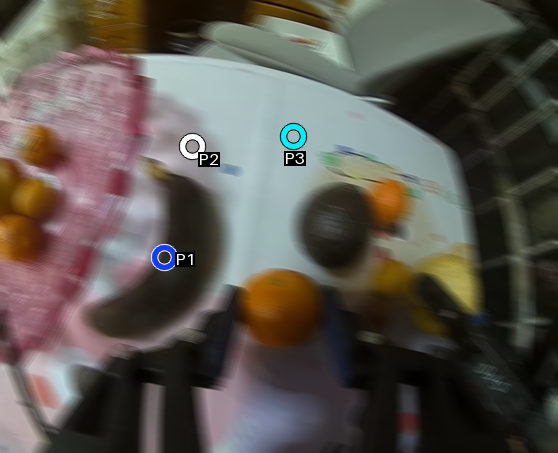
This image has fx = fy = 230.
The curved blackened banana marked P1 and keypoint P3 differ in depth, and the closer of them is the curved blackened banana marked P1.
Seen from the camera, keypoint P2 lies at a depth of 190 millimetres.
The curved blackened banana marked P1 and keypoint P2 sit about 108 millimetres from each other.
